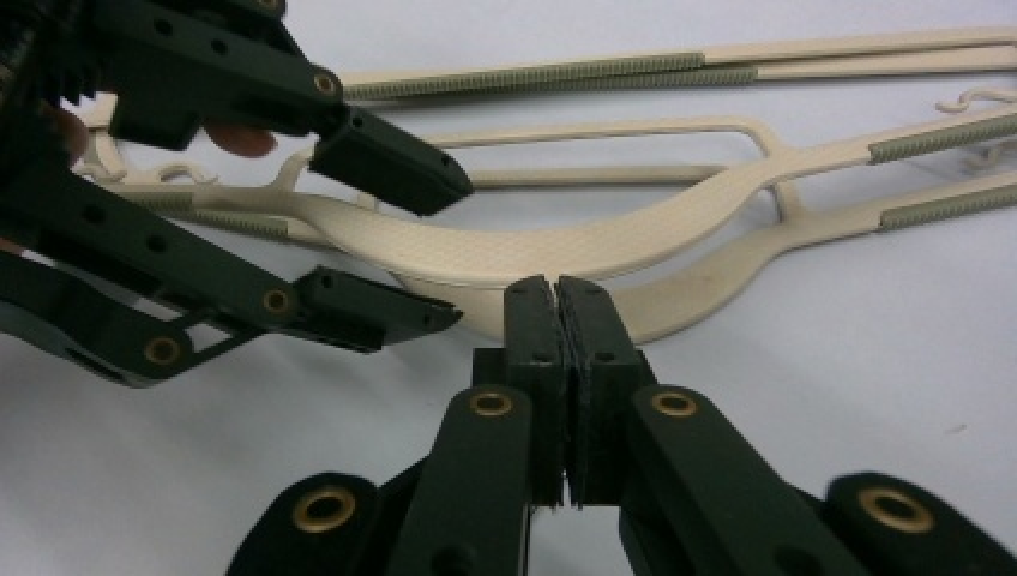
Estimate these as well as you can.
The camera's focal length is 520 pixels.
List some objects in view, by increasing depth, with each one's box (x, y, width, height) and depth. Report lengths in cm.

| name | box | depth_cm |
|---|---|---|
| beige plastic clothes hanger | [108, 106, 909, 182] | 13.2 |
| beige plastic clothes hanger | [163, 178, 852, 163] | 16.0 |
| beige plastic clothes hanger | [341, 26, 676, 75] | 20.6 |

